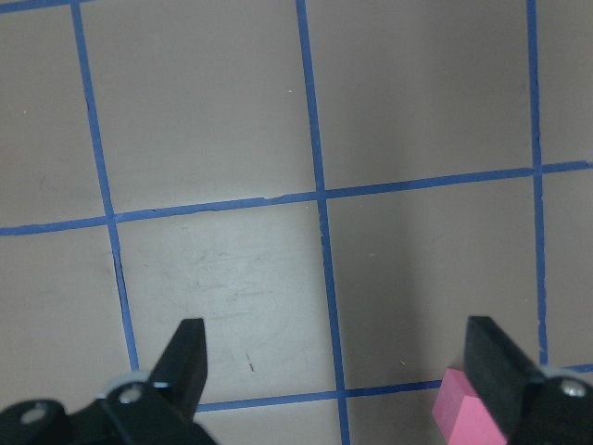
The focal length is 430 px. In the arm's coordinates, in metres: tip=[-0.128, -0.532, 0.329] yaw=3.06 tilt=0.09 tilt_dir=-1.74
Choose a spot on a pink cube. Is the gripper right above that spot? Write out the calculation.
Pink cube: pixel (466, 424)
Spot straight below the gripper: (319, 222)
Gap right in the image ≈ 0.148 m
Gap up in the image ≈ -0.204 m
Image right, in the arm's axes = (cos(yaw), sin(yaw)) = (cos(3.06), sin(3.06)) = (-0.997, 0.082)
Image up, in the arm's axes = (-sin(yaw), cos(yaw)) = (-0.082, -0.997)
Move = gap right × image right + gap up × image up = 0.148 × (-0.997, 0.082) + (-0.204) × (-0.082, -0.997) = (-0.131, 0.216) m
Target = tip + move = (-0.128, -0.532) + (-0.131, 0.216) = (-0.259, -0.316) m
Distance to move = √((-0.131)² + 0.216²) = 0.253 m
Lined up (within 0.02 m)? 0.253 ≥ 0.02, so no
